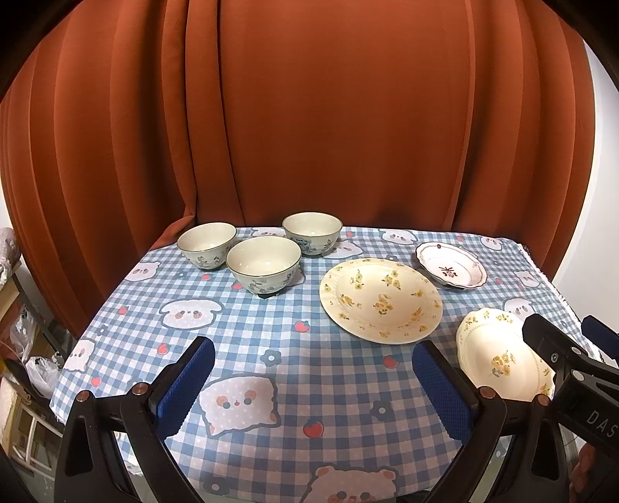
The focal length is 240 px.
Q1. How much further from the lens than the spot at pixel <361, 325> is the spot at pixel <366, 131>? (in millimetres)
A1. about 155 mm

Q2. How far is the spot at pixel <208, 91> from me, looking through this camera? (in millimetres)
A2. about 376 mm

Q3. What's the camera depth reading for the spot at pixel <286, 464>? (in millimetres)
A3. about 188 mm

Q4. I need the actual distance from the spot at pixel <366, 131> to the spot at pixel <207, 389>, not the on-screen one. (in millimetres)
A4. about 575 mm

Q5. The spot at pixel <207, 389> is less than 500 mm from camera, true? Reply YES or NO.
A5. YES

Q6. What's the camera's distance to the spot at pixel <348, 397>? (in millimetres)
A6. about 260 mm

